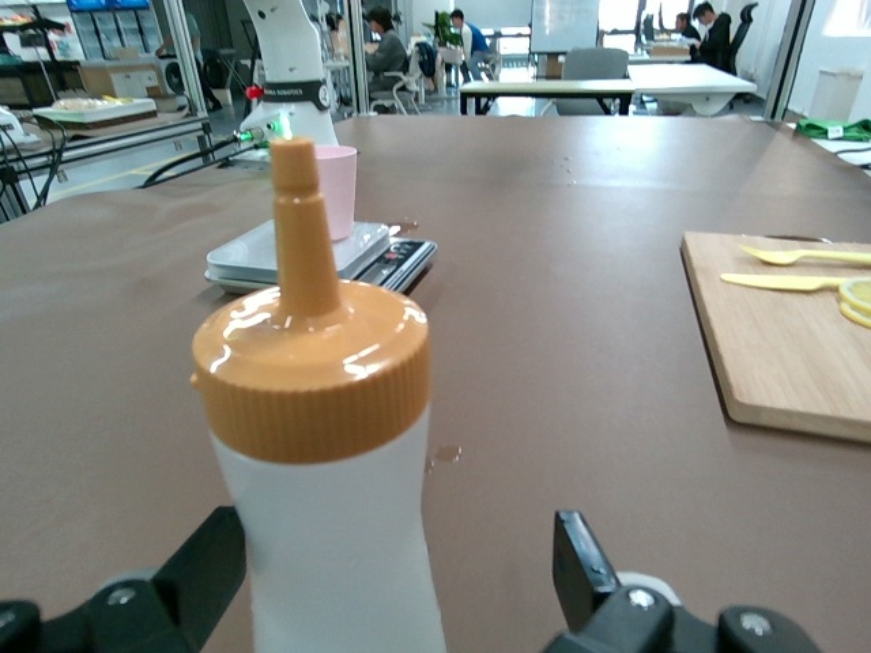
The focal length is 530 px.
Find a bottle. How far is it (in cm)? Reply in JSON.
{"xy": [309, 380], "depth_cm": 9.5}
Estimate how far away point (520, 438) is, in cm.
32.4
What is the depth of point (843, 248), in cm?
52.6
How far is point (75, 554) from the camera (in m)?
0.257
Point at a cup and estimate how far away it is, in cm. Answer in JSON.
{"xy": [336, 159], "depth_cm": 48.5}
